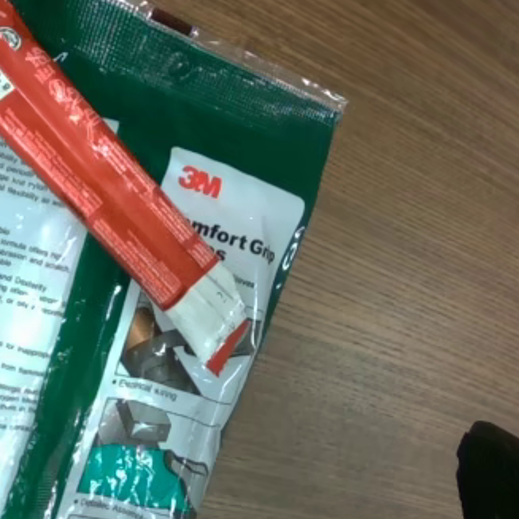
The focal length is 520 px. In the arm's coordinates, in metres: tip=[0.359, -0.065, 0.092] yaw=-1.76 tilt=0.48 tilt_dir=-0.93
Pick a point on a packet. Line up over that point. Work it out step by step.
Packet: pixel (48, 397)
Where the gripper would land: (101, 342)
Offset right in the image ≈ -0.019 m
Offset up in the image ≈ -0.019 m
Image right, in the arm's axes = (cos(yaw), sin(yaw)) = (cos(-1.76), sin(-1.76)) = (-0.188, -0.982)
Image up, in the arm's axes = (-sin(yaw), cos(yaw)) = (0.982, -0.188)
Move = offset right × image right + offset up × image up = -0.019 × (-0.188, -0.982) + (-0.019) × (0.982, -0.188) = (-0.015, 0.022) m
Target = tip + move = (0.359, -0.065) + (-0.015, 0.022) = (0.344, -0.043) m
Distance to move = √((-0.015)² + 0.022²) = 0.027 m
Lined up before the move (within 0.02 m)? 0.027 ≥ 0.02, so no
